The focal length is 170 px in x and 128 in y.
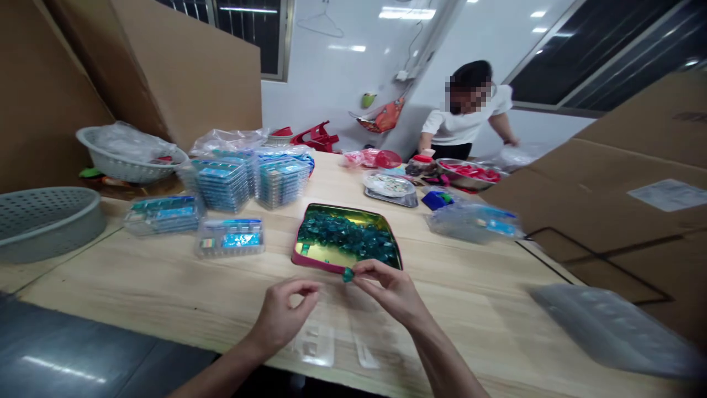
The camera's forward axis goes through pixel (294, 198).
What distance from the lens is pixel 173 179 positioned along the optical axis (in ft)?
1.85

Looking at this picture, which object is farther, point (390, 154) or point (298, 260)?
point (390, 154)

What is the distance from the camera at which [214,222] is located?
42.6 cm

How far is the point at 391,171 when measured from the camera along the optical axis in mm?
901

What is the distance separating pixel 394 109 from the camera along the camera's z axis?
1469 millimetres

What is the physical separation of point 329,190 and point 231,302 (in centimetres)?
57.1

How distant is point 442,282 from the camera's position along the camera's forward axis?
1.348 ft

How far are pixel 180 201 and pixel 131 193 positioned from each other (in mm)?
209

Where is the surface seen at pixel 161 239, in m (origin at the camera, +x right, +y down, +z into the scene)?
(-0.334, 0.136, 0.434)

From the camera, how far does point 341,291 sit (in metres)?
0.36

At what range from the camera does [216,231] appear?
0.41 meters

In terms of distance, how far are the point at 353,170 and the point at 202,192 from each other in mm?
764

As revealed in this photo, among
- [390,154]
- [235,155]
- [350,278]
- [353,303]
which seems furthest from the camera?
[390,154]

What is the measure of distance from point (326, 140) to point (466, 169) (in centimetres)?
108.5

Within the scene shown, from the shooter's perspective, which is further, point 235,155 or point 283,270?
point 235,155

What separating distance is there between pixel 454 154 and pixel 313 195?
1684 mm

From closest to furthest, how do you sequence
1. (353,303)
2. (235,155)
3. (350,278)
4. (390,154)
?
(350,278) → (353,303) → (235,155) → (390,154)

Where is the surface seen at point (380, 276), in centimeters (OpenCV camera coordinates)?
(14.3, 17.1, 28.8)

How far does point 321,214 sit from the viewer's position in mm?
533

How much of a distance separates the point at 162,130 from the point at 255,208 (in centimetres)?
47.7

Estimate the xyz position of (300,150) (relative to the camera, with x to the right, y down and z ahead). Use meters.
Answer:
(0.026, -0.299, 0.800)

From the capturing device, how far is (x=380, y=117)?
1522mm

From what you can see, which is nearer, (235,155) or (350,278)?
(350,278)
